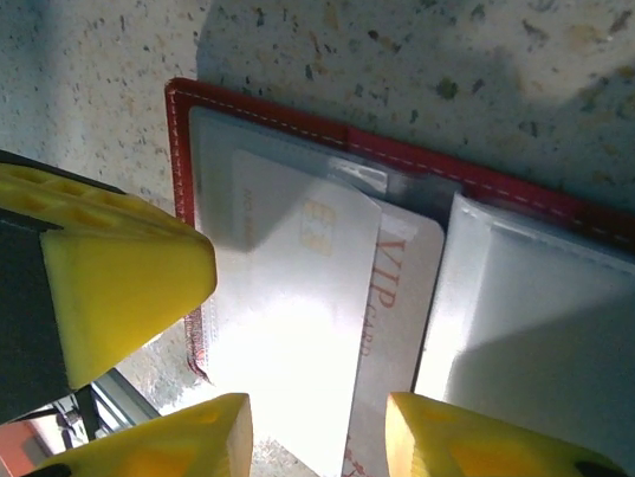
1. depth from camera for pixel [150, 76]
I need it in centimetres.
13.5 cm.
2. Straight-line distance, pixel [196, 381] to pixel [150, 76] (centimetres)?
12.1 cm.
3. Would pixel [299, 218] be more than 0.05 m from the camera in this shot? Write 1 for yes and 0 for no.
1
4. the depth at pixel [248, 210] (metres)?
0.121 m.
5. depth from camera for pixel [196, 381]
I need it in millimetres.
191 mm.
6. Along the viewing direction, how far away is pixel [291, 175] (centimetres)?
10.6 cm.
